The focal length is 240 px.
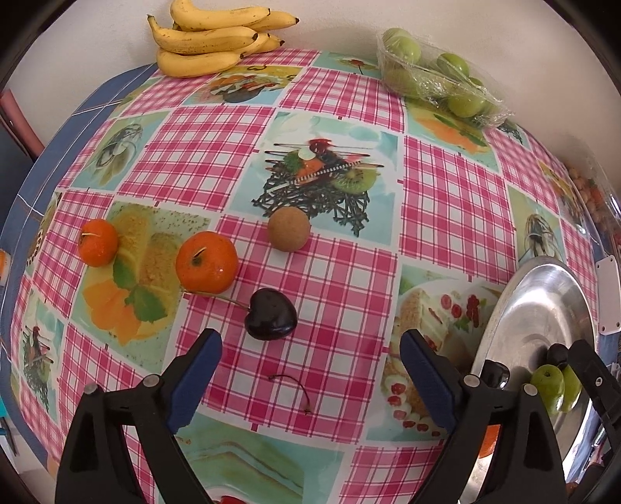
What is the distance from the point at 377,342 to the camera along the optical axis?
13.4 centimetres

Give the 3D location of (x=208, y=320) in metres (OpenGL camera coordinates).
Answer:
(-0.062, -0.033, -0.135)

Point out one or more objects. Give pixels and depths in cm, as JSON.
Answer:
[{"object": "brown round fruit", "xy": [289, 229], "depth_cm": 13.3}, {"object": "loose cherry stem", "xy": [299, 383], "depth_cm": 12.5}, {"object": "dark cherry", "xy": [271, 314], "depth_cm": 11.8}]

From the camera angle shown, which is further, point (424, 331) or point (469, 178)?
point (469, 178)

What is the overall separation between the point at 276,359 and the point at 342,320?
0.045 metres

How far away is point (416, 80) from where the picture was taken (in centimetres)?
17.9

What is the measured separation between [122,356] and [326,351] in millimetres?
144

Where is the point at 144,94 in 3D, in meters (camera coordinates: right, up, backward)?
(-0.254, 0.266, -0.226)

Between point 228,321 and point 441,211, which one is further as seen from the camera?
point 441,211

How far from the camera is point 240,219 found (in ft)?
0.515

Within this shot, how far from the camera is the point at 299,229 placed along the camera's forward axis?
13.4 cm

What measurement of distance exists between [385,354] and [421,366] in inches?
1.79

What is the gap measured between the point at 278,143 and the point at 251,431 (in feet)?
0.693

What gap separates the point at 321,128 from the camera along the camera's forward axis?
186 millimetres

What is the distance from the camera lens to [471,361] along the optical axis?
129 millimetres

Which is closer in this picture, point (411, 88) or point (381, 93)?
point (411, 88)

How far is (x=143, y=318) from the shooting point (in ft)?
0.432

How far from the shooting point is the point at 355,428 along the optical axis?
0.380 ft
